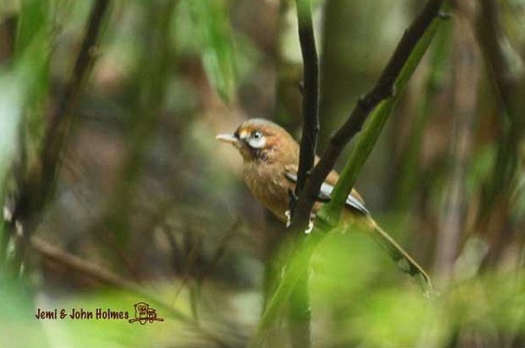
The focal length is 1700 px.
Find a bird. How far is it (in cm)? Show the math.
Pixel: (282, 179)
Endpoints: (219, 134), (431, 283)
Span in pixels = √((431 − 219)² + (283 − 134)²) = 259 px
Real span ≈ 20.5 cm
Distance from the camera = focal length × real span ÷ span in pixels = 1700 × 20.5 ÷ 259 = 134.6 cm
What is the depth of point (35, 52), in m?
1.075
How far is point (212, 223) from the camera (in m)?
1.767
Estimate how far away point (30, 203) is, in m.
1.235
